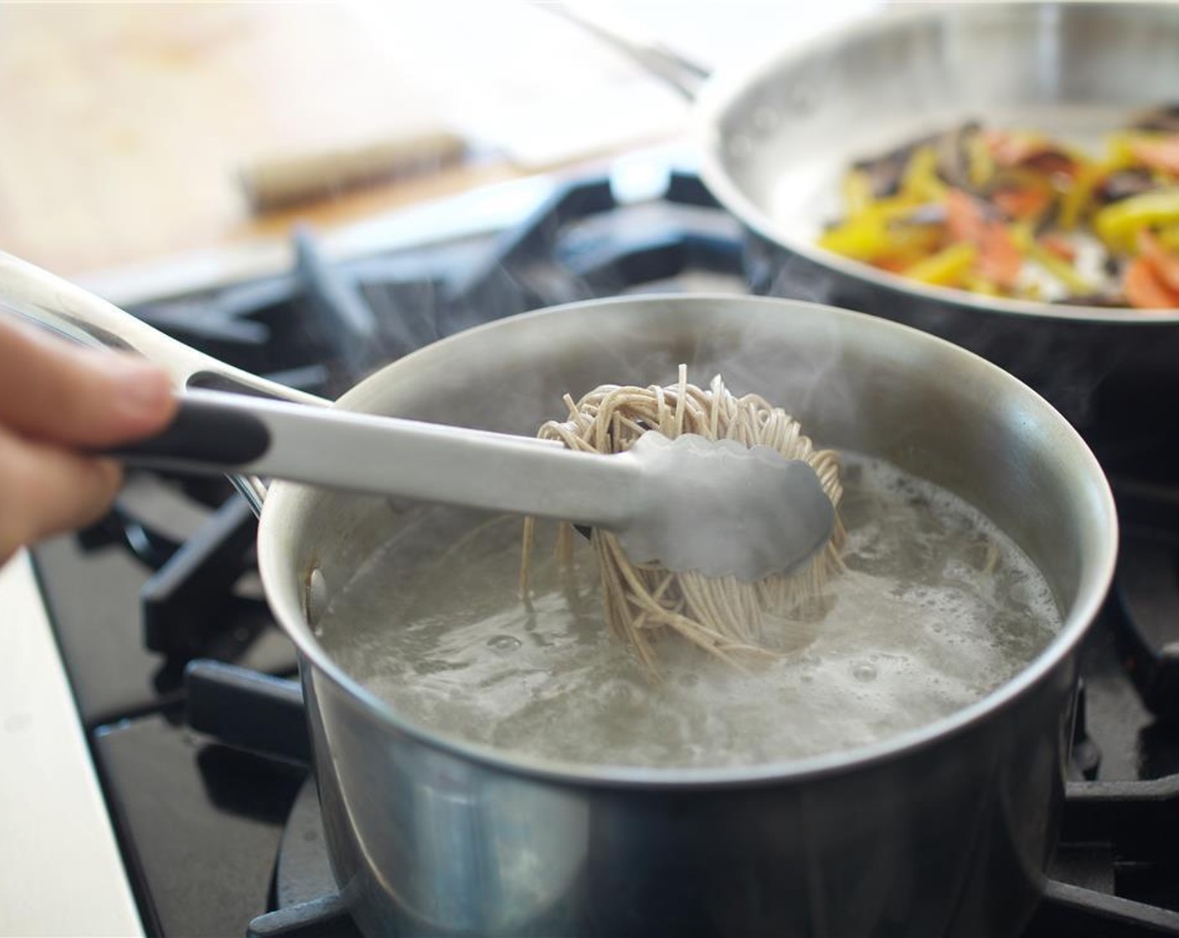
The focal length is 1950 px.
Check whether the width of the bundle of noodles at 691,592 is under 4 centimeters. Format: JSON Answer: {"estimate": false}
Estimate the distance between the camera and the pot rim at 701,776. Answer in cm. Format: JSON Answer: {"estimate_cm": 41}
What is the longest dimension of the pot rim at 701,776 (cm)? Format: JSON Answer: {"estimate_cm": 18}
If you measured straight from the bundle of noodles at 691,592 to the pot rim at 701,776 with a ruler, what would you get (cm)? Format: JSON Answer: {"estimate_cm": 13}
